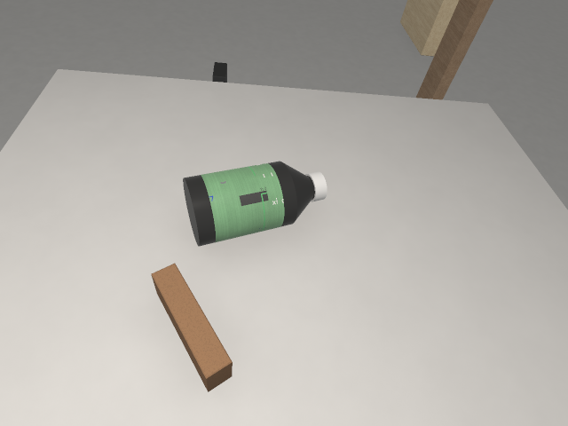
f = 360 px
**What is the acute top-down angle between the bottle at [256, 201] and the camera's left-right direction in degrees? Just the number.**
22

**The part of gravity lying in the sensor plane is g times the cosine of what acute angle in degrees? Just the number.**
49

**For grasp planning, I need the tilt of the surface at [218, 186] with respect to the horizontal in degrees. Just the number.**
9

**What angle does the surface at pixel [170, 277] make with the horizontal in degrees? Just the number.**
0

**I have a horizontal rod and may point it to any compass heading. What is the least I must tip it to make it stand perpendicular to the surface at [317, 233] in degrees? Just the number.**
90

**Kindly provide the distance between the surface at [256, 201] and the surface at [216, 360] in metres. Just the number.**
0.136

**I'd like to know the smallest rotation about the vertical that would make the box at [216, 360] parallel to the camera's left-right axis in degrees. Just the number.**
55

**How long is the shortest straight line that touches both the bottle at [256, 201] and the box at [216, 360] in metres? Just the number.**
0.031

